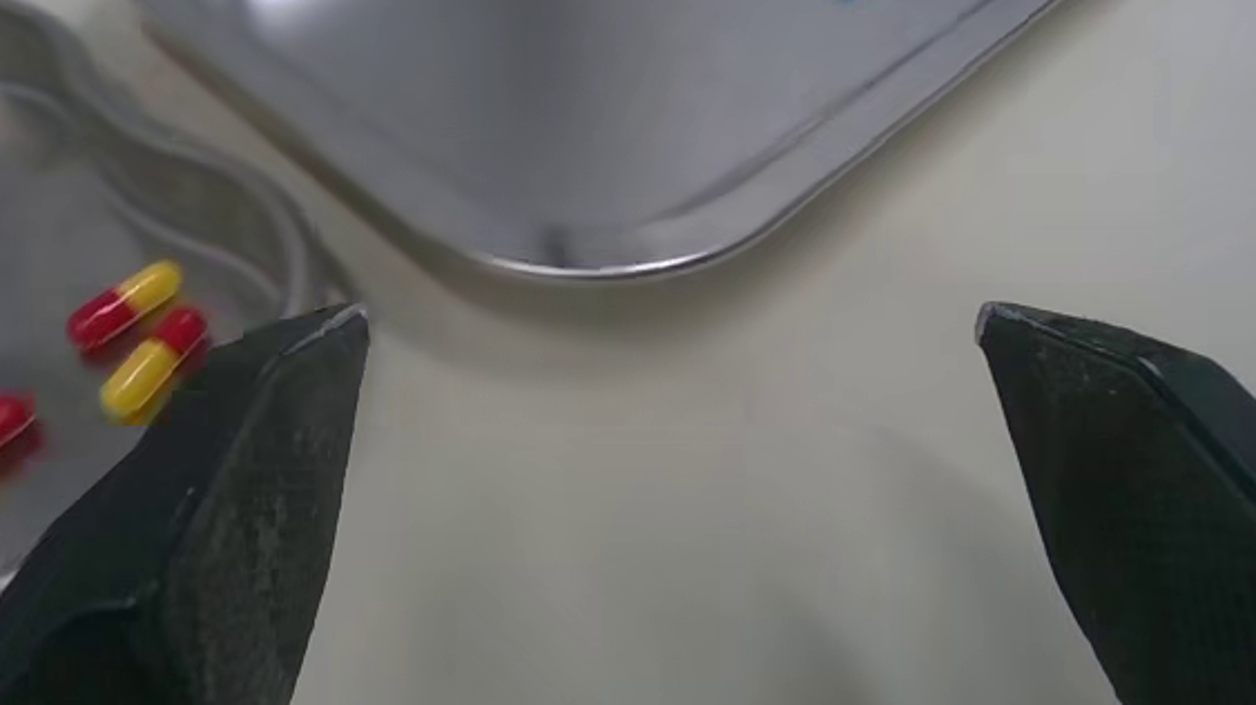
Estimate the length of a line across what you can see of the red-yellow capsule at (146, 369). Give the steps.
Physical size ≈ 2.2 cm
Edge pixels: (109, 411), (199, 312)
Size in the image = sqrt((199 - 109)^2 + (411 - 312)^2) = 134 px
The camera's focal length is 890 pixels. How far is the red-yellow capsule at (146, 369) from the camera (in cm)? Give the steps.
Depth = focal length * physical size / size in the image = 890 * 2.2 / 134 = 14.6 cm
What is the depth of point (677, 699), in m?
0.118
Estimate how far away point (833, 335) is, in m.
0.166
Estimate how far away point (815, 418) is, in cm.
15.2
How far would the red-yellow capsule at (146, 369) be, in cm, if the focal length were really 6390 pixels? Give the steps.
Depth = focal length * physical size / size in the image = 6390 * 2.2 / 134 = 104.9 cm
